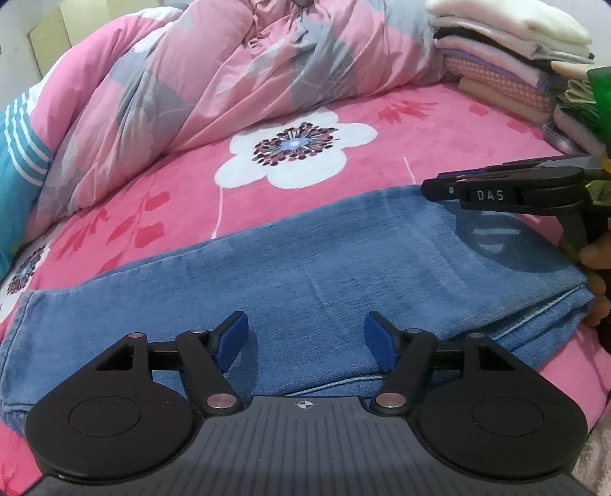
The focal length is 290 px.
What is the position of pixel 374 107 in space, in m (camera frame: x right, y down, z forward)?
(0.121, -0.258, 0.455)

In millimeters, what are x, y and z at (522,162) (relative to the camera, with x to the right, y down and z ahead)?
(176, -73, 176)

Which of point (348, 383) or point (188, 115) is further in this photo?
point (188, 115)

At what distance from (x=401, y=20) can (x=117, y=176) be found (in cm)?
65.5

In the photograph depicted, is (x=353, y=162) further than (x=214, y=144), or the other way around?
(x=214, y=144)

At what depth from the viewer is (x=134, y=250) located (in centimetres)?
30.0

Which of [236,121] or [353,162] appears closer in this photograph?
[353,162]

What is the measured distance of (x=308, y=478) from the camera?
0.130 ft

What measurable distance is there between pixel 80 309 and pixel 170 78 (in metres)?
0.41

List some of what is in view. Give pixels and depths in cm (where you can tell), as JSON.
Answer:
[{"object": "pink floral blanket", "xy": [382, 126], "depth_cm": 38.5}, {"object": "teal pillow", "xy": [19, 152]}]

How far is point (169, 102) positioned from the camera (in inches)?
16.17

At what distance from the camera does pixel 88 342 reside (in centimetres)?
18.8

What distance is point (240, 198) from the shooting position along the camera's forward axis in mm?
321

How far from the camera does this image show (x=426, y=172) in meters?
0.27

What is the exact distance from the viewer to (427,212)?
215 millimetres

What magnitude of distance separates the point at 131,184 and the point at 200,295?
371 millimetres

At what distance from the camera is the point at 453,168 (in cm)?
27.1

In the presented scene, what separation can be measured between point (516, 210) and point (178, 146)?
20.45 inches
